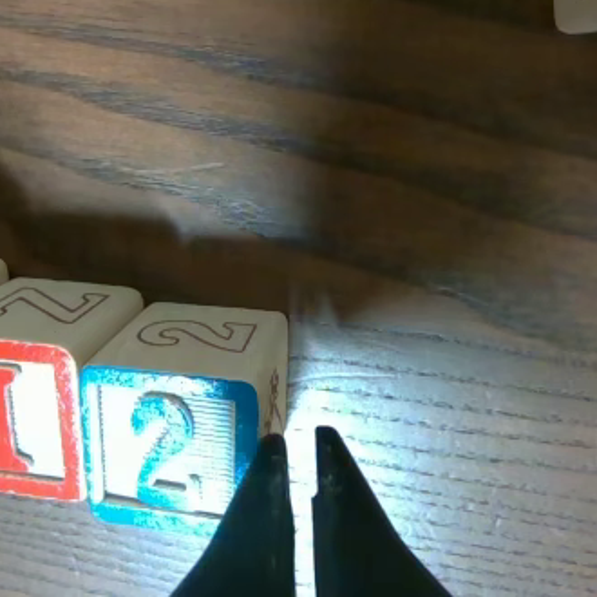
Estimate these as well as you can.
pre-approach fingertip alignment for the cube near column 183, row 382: Left 0.6 inches, then up 0.7 inches
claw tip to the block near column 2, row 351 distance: 1.9 inches
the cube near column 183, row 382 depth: 3.6 inches
